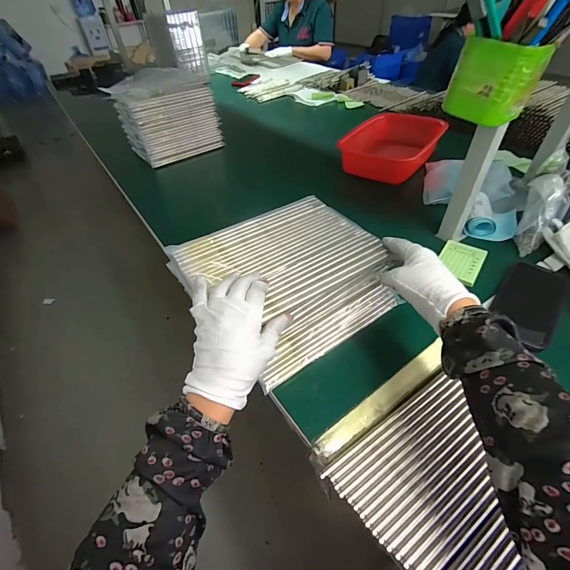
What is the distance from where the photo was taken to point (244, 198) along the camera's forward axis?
120.2 cm

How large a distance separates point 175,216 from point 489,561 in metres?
1.100

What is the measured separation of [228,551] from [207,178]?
1.163 metres

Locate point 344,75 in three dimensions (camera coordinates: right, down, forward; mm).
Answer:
(266, -937, 1420)

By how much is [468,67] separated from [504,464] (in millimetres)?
421

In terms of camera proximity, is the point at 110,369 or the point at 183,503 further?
the point at 110,369

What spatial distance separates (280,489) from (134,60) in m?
2.706

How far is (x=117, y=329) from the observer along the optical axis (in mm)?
1734

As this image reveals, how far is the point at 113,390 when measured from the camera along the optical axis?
170.1 centimetres

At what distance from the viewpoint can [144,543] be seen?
246 millimetres

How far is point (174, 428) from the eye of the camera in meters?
0.278

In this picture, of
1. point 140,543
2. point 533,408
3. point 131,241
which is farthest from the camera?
point 131,241

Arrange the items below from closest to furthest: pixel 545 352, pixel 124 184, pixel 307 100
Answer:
pixel 545 352, pixel 124 184, pixel 307 100

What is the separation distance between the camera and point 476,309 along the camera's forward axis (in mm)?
287

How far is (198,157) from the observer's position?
1.053 m

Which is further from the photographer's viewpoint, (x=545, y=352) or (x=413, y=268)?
(x=545, y=352)

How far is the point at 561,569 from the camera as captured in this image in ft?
0.615

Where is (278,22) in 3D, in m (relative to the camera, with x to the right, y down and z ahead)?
(-0.048, -1.856, 2.239)

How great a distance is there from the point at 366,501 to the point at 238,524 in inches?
33.64

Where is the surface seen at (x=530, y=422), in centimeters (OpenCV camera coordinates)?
(16.9, 9.5, 21.8)

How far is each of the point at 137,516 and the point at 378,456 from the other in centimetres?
23.5

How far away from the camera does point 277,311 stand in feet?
1.163

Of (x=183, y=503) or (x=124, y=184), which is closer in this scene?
(x=183, y=503)
